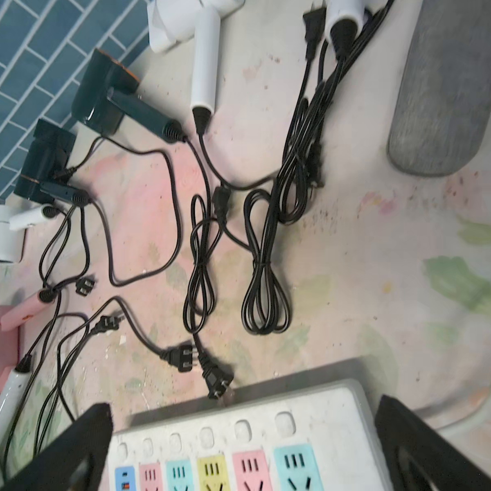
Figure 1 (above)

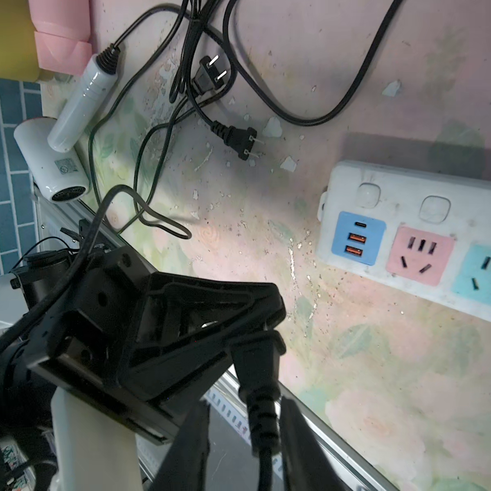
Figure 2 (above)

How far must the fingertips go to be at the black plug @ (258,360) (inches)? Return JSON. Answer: {"result_in": 1.0}
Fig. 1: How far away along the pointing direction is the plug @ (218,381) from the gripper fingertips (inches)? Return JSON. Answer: {"result_in": 5.2}
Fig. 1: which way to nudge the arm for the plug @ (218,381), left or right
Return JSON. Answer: {"result": "left"}
